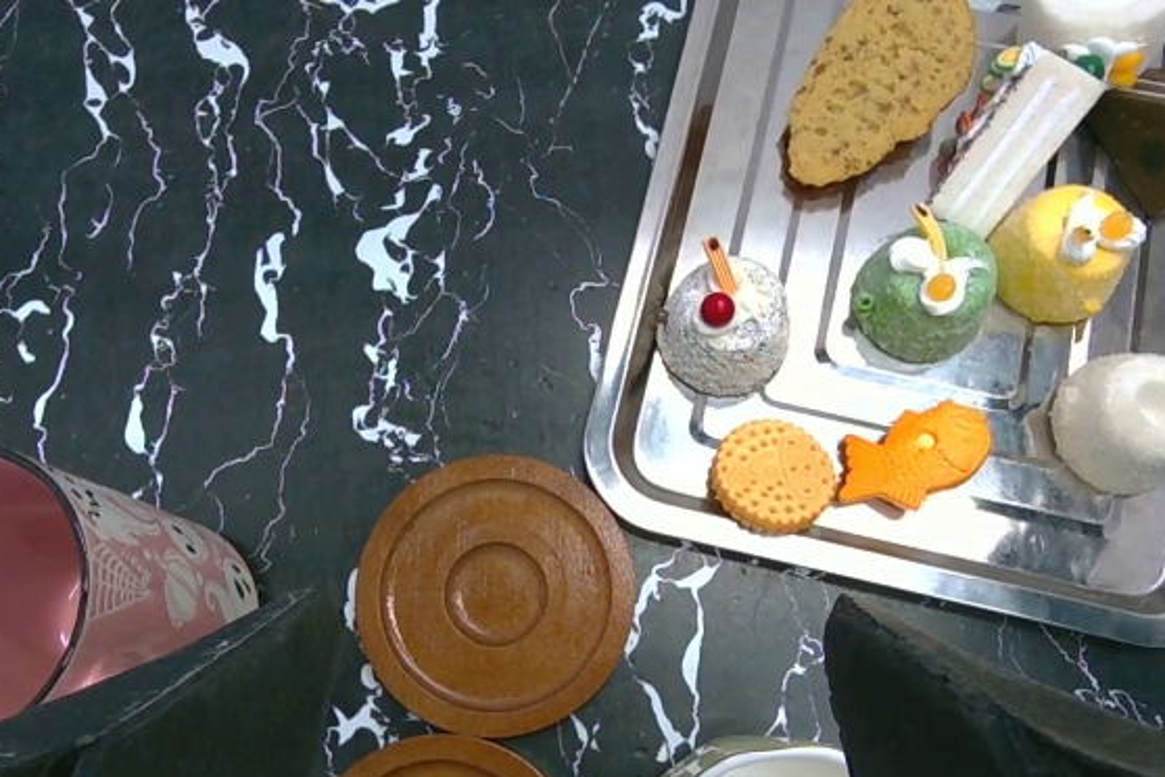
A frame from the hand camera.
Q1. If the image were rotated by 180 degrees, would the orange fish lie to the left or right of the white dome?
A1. right

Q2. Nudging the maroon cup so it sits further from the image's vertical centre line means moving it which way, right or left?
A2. left

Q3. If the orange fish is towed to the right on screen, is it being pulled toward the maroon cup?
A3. no

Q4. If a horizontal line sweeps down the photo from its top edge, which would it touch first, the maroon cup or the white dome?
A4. the white dome

